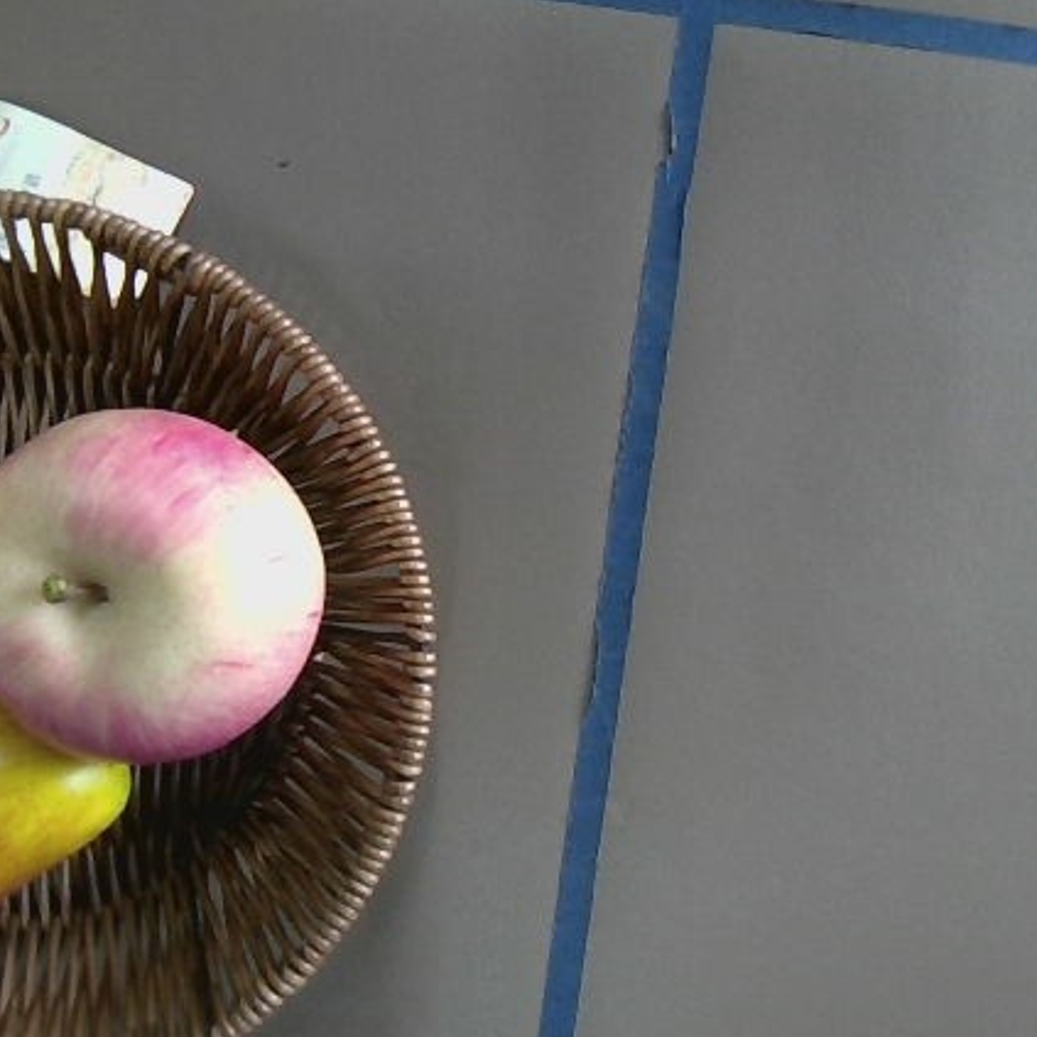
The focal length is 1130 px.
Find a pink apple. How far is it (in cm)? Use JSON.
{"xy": [133, 582], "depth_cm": 23.8}
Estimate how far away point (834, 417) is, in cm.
31.8
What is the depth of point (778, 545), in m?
0.319
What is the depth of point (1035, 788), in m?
0.322
